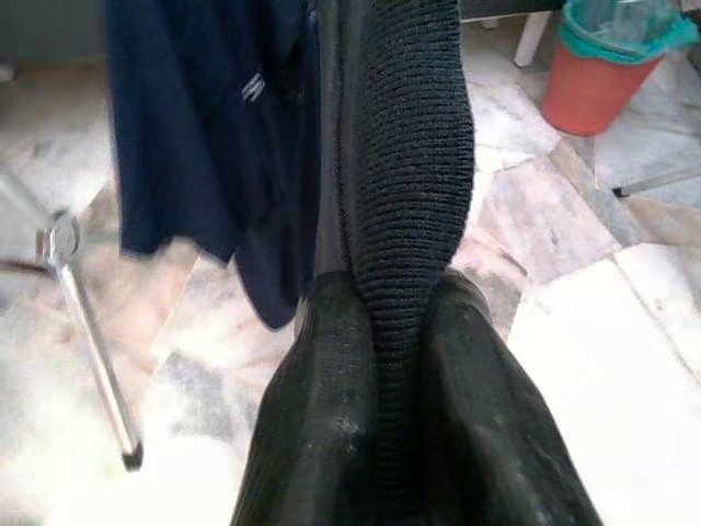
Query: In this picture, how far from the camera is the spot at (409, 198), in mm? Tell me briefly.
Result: Around 71 millimetres.
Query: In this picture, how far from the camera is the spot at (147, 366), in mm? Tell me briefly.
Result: Around 798 millimetres.
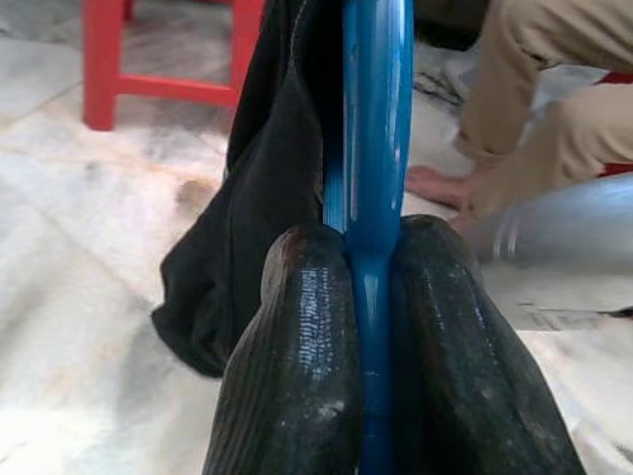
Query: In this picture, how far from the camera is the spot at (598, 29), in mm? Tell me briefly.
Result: Around 827 millimetres.
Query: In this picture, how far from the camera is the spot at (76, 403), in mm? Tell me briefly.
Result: Around 743 millimetres.
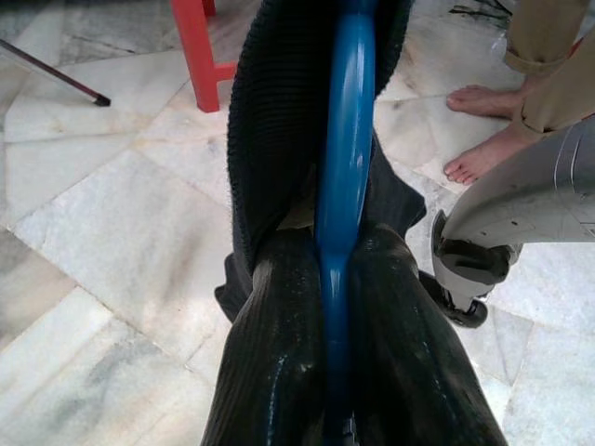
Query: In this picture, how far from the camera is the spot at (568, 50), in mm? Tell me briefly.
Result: Around 761 millimetres.
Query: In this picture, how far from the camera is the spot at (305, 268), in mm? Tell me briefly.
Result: Around 72 millimetres.
